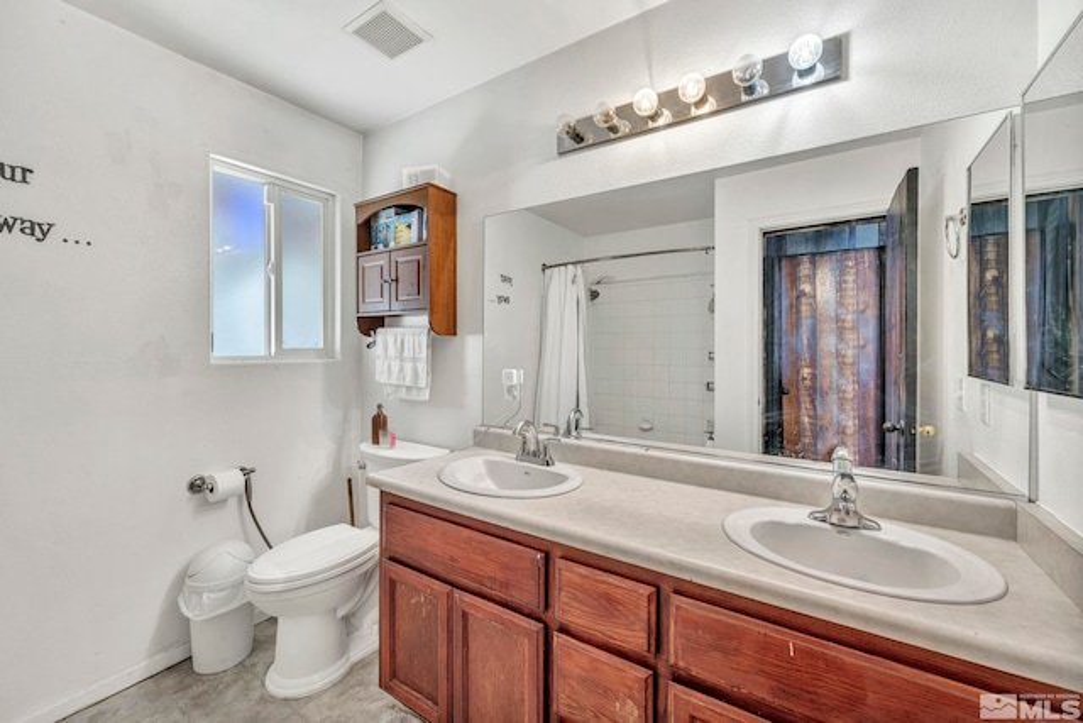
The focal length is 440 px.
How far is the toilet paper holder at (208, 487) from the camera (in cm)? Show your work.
Opposite edges: (187, 483), (251, 478)
Actual span ≈ 28.4 cm
Span in the image = √((251 - 187)² + (483 - 478)²) = 64 px
Distance = focal length · actual span / span in the image = 440 · 28.4 / 64 = 195.2 cm
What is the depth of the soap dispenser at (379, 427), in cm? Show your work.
Opposite edges: (379, 403), (379, 445)
Actual span ≈ 22.8 cm
Span in the image = 445 - 403 = 42 px
Distance = focal length · actual span / span in the image = 440 · 22.8 / 42 = 238.9 cm
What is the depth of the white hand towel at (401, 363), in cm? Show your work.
Opposite edges: (402, 326), (402, 399)
Actual span ≈ 37.4 cm
Span in the image = 399 - 326 = 73 px
Distance = focal length · actual span / span in the image = 440 · 37.4 / 73 = 225.4 cm
